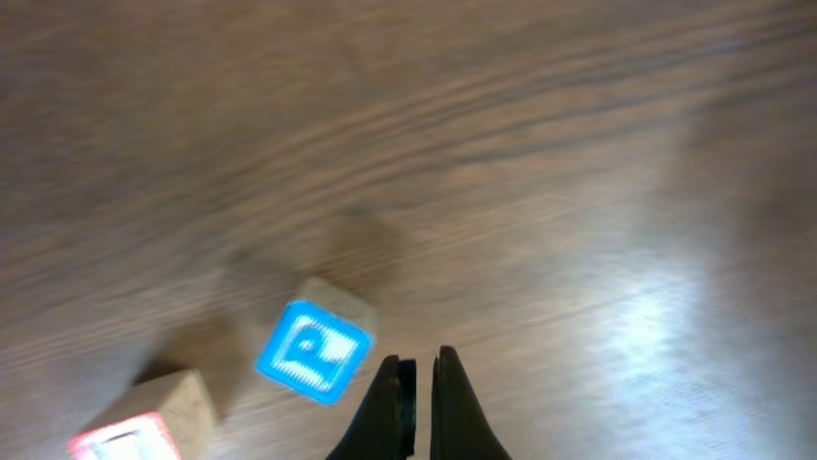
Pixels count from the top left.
Operator: how wide the block at (322, 340) is?
Robot: About 3.1cm.
